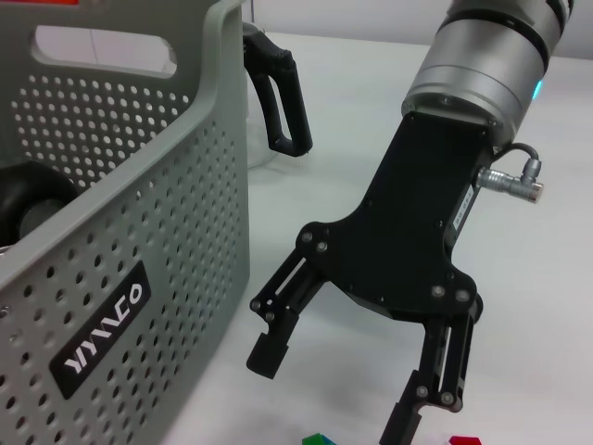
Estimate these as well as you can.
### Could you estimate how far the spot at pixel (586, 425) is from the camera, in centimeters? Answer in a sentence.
The distance between the lens and the spot at pixel (586, 425) is 29.4 centimeters.

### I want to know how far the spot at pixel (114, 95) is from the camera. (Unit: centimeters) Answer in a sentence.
The camera is separated from the spot at pixel (114, 95) by 38.3 centimeters.

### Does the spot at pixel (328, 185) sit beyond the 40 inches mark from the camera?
No.

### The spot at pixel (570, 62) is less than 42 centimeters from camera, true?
No.

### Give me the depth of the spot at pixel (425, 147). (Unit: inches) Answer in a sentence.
From the lens, the spot at pixel (425, 147) is about 9.7 inches away.

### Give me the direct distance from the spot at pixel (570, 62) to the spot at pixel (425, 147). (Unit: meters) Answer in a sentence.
The actual distance between the spot at pixel (570, 62) and the spot at pixel (425, 147) is close to 0.611 meters.

